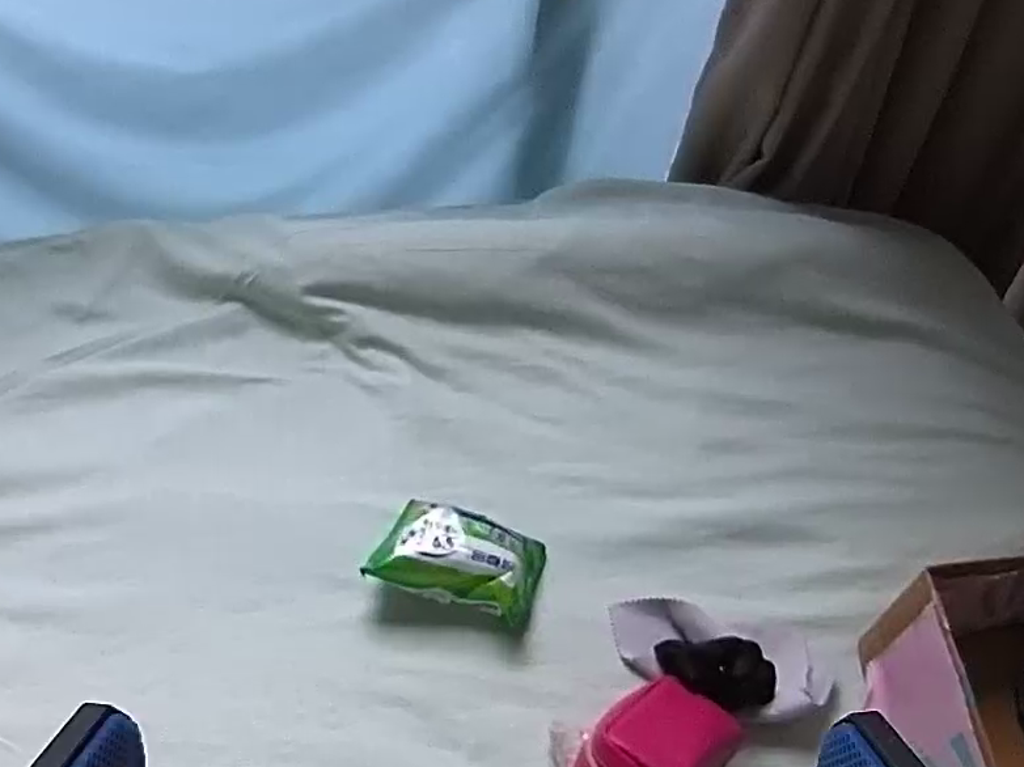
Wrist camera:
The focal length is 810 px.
### If the pink soft block at <661, 738> and the green packet at <457, 555> traded places, would the green packet at <457, 555> then be on the right or left of the pink soft block at <661, 738> in the photo?
A: right
B: left
A

### Reading the image line by line, starting at the top like a page of text, which of the green packet at <457, 555> or the pink soft block at <661, 738> comes later?
A: the green packet
B: the pink soft block
B

### Suppose the camera were aimed squarely at the pink soft block at <661, 738>. Which way, left or right, should it pan to center the green packet at <457, 555>?
A: right
B: left
B

